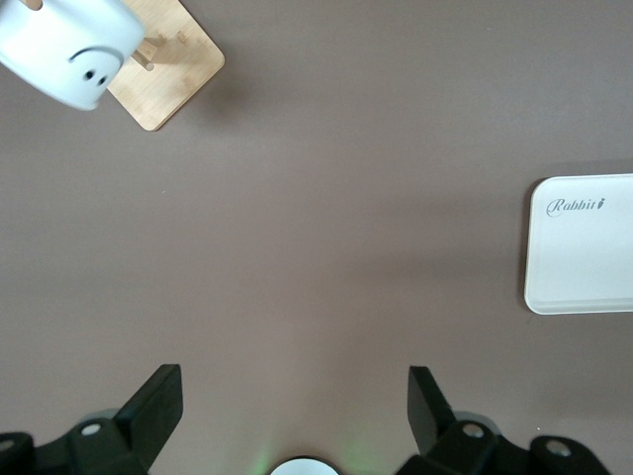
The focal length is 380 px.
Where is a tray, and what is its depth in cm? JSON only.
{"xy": [584, 247], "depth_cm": 59.9}
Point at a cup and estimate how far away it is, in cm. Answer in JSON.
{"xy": [69, 45], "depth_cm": 28.6}
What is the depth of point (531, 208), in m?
0.586
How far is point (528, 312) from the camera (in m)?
0.626
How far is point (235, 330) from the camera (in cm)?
64.1
